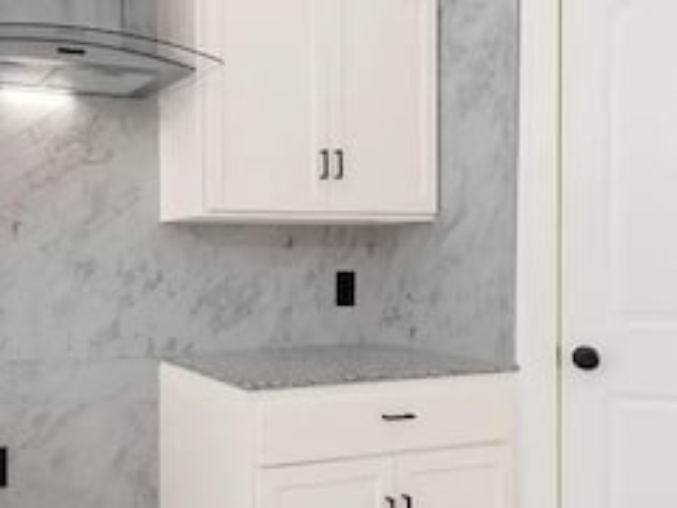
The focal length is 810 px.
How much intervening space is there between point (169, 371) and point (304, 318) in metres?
0.58

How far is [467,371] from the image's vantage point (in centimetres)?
249

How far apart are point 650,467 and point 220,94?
5.27 feet

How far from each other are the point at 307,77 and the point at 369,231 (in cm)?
72

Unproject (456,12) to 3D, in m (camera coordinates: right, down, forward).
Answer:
(0.35, -0.78, 2.80)

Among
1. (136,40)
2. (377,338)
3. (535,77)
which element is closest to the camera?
(136,40)

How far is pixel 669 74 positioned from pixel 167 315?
1612mm

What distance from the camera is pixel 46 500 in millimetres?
2418

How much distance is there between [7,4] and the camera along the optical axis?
6.66 feet

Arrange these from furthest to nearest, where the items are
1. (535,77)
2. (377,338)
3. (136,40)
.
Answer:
1. (377,338)
2. (535,77)
3. (136,40)

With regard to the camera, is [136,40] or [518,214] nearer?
[136,40]

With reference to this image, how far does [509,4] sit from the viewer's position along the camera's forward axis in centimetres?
263

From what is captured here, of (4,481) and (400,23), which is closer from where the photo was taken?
(4,481)

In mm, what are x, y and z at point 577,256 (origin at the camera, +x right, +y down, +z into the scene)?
(649, 9, 2548)

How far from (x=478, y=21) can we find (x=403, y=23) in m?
0.23

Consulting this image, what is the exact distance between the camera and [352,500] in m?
2.27

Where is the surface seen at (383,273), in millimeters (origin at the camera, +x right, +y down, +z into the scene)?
(137, 72, 3094)

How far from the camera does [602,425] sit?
8.30 ft

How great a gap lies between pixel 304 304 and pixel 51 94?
3.77ft

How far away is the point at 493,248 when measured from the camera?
267 cm

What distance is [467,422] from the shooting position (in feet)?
8.19

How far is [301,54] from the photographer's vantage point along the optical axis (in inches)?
102

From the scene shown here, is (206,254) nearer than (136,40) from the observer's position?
No
